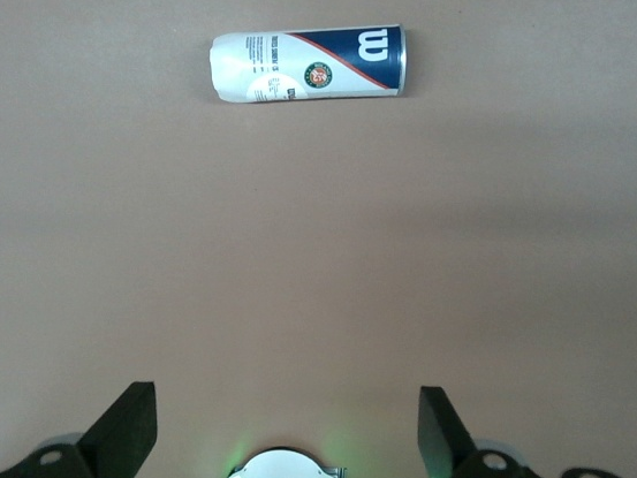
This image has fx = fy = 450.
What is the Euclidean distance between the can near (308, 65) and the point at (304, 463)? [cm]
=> 62.0
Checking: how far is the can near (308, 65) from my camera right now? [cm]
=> 47.6
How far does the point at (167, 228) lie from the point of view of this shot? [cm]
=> 62.0
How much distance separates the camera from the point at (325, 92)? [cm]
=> 50.0
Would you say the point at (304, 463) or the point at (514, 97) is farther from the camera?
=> point at (304, 463)
